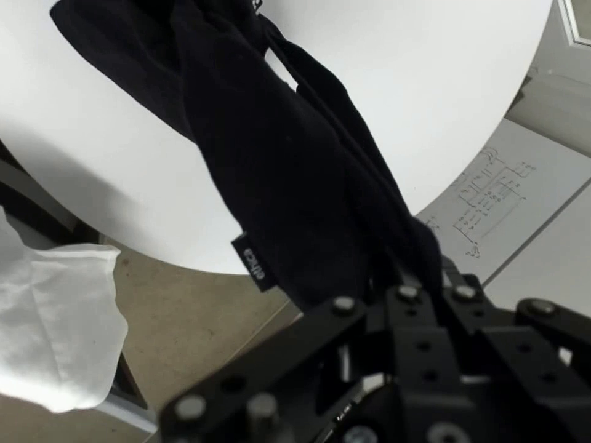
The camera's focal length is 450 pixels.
**Question:** What's the distance from my viewpoint to the point at (257, 375) (inches)? Round it. Just the number.
**Answer:** 4

**Question:** Of the two, the point at (422, 354) and the point at (134, 242), which is closest to the camera?
**Answer:** point at (422, 354)

**Question:** How far from the camera would you say the point at (7, 79) is (inches)? Round it. Just the number.
**Answer:** 22

